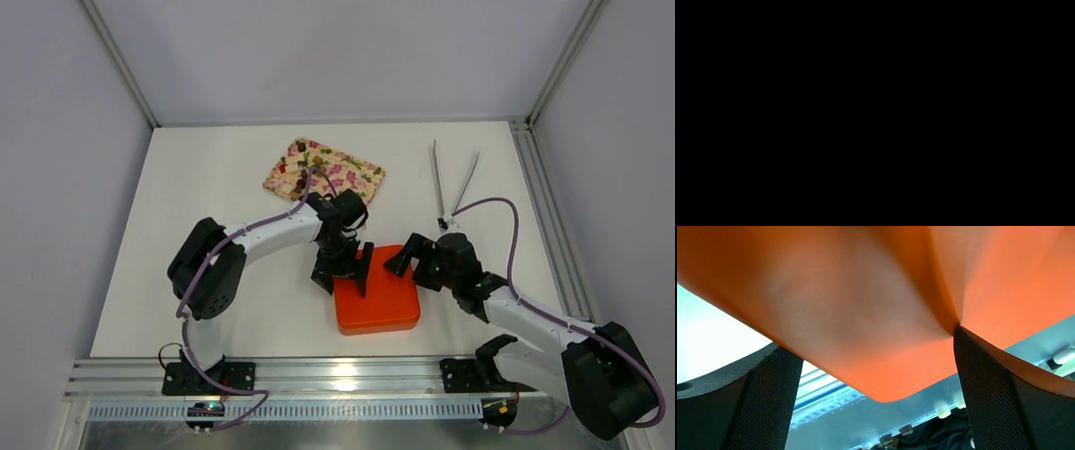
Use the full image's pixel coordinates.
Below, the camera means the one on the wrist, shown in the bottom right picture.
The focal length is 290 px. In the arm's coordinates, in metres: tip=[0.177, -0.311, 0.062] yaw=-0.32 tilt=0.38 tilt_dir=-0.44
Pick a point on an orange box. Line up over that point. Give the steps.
Orange box: at (871, 229)
Going straight down, the gripper lands at: (879, 332)
Error right in the picture ≈ -0.006 m
Error up in the picture ≈ 0.075 m
Picture right, in the arm's axes = (cos(yaw), sin(yaw)) = (cos(-0.32), sin(-0.32)) = (0.949, -0.315)
Picture up, in the arm's axes = (-sin(yaw), cos(yaw)) = (0.315, 0.949)
Move = error right · picture right + error up · picture up = -0.006 · (0.949, -0.315) + 0.075 · (0.315, 0.949) = (0.018, 0.073) m
New position = tip + move = (0.177, -0.311) + (0.018, 0.073) = (0.195, -0.238) m
Length of the move = √(0.018² + 0.073²) = 0.075 m
Lined up already (within 0.02 m)? 0.075 ≥ 0.02, so no
